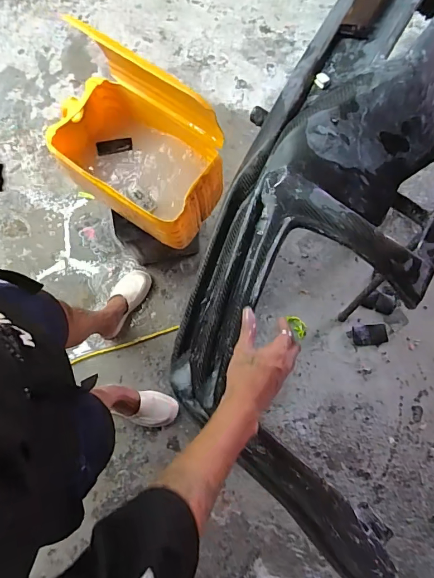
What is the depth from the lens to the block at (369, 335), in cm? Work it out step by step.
Edges: (351, 337), (387, 335)
True span across the view ≈ 13.0 cm
Apparent span = √((387 − 351)² + (337 − 335)²) = 36 px
Focal length ≈ 390 px
Depth = focal length × true span ÷ apparent span = 390 × 13.0 ÷ 36 = 140.8 cm
